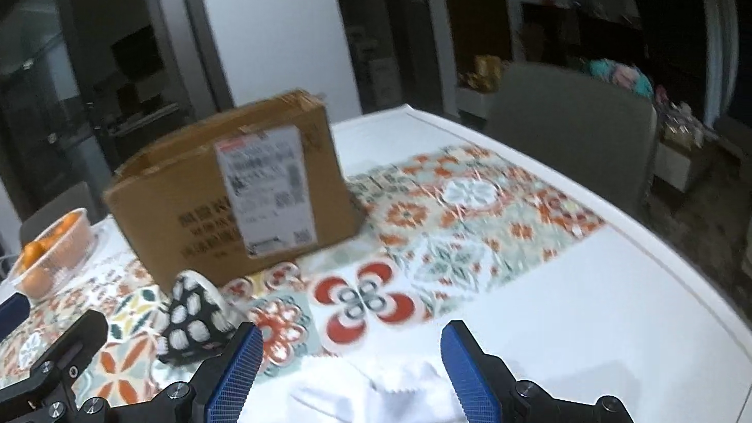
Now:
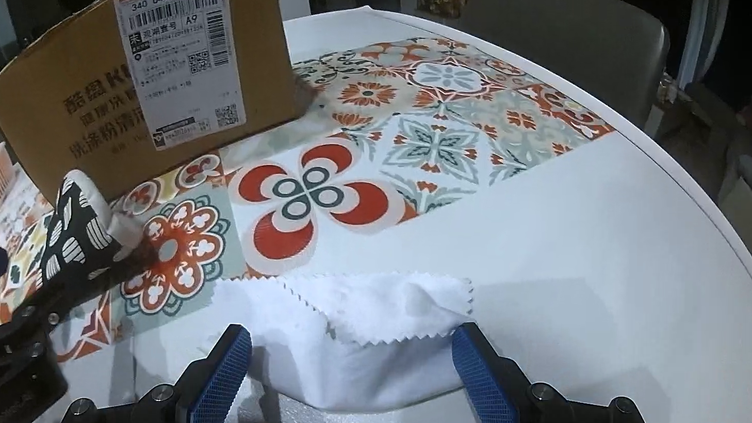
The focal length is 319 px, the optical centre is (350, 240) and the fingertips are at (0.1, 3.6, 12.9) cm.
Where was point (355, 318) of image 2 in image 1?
[387, 379]
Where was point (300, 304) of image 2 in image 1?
[357, 372]
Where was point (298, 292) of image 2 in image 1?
[355, 365]
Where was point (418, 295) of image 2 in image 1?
[428, 368]
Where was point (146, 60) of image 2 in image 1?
[243, 196]
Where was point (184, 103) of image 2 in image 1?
[271, 227]
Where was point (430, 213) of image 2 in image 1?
[441, 316]
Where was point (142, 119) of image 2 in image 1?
[239, 236]
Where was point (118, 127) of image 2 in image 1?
[221, 239]
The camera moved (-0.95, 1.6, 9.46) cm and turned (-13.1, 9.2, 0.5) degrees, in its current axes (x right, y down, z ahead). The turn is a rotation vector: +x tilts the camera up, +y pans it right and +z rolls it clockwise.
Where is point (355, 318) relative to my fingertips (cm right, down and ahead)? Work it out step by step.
Same point in image 1: (387, 379)
Lens distortion: too large to triangulate
Estimated depth ~ 11.8 cm
Right of the camera = (x - centre x) * depth / focal length = (355 - 350) * 11.8 / 319 = 0.2 cm
Down from the camera = (y - centre y) * depth / focal length = (318 - 240) * 11.8 / 319 = 2.9 cm
Offset = (right, down, depth) - fingertips = (0.2, 2.9, 11.8) - (0.1, 3.6, 12.9) = (0.1, -0.7, -1.1) cm
Between the fingers? yes
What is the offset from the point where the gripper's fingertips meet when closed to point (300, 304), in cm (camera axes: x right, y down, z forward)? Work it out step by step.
Same point in image 1: (357, 372)
Lens distortion: too large to triangulate
Estimated depth ~ 12.8 cm
Right of the camera = (x - centre x) * depth / focal length = (300 - 350) * 12.8 / 319 = -2.0 cm
Down from the camera = (y - centre y) * depth / focal length = (304 - 240) * 12.8 / 319 = 2.6 cm
Offset = (right, down, depth) - fingertips = (-2.0, 2.6, 12.8) - (0.1, 3.6, 12.9) = (-2.1, -1.0, -0.1) cm
Between the fingers? maybe
